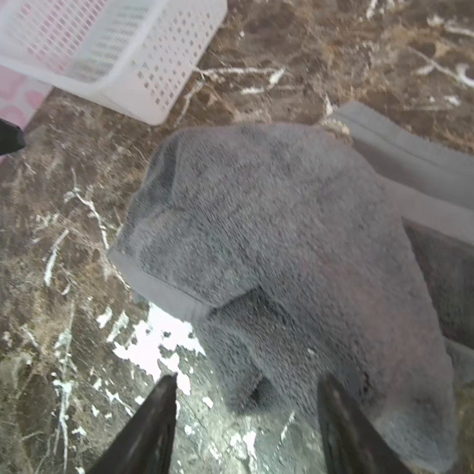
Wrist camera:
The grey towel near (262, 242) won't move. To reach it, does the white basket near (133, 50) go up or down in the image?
down
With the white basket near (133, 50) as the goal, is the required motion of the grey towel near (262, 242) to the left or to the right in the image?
left
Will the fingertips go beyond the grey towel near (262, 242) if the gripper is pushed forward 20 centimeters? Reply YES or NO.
YES
